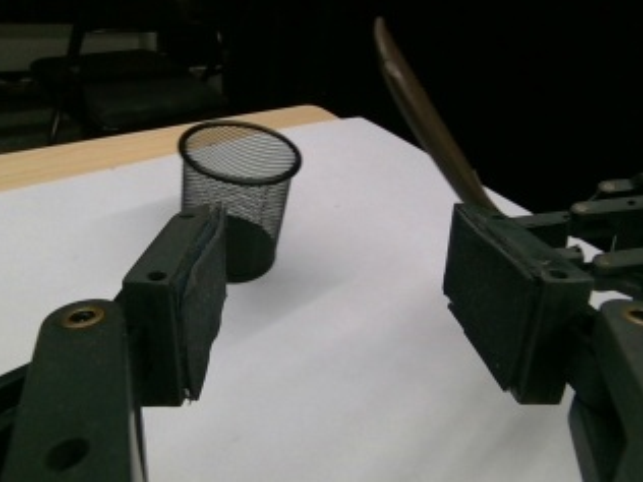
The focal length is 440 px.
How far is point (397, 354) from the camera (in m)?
0.330
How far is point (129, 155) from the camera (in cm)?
49.9
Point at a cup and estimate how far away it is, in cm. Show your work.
Pixel: (241, 159)
Opposite edges: (240, 123), (240, 281)
Span in the image = 281 - 123 = 158 px
Real span ≈ 12.6 cm
Distance = focal length * real span / span in the image = 440 * 12.6 / 158 = 35.1 cm
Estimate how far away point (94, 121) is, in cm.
98.7
